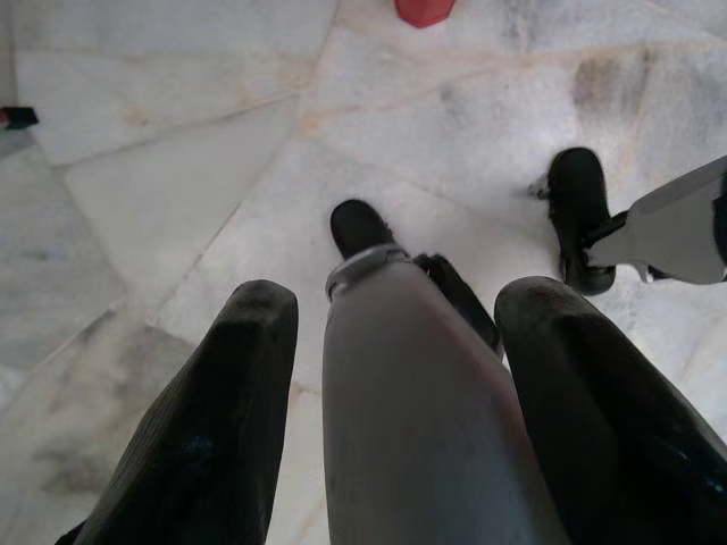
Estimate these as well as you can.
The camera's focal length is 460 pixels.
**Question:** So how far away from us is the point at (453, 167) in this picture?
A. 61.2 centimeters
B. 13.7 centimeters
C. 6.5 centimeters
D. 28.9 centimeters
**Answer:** A.

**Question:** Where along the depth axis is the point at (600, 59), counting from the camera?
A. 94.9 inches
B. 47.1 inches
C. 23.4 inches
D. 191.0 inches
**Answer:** C.

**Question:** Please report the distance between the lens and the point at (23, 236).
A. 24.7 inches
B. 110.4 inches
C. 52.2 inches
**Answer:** A.

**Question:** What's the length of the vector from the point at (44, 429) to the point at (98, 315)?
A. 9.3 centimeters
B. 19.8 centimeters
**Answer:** B.

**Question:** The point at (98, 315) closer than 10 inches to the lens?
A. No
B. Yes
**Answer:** A.

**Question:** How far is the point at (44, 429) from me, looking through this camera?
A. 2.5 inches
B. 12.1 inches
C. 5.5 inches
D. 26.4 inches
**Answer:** D.

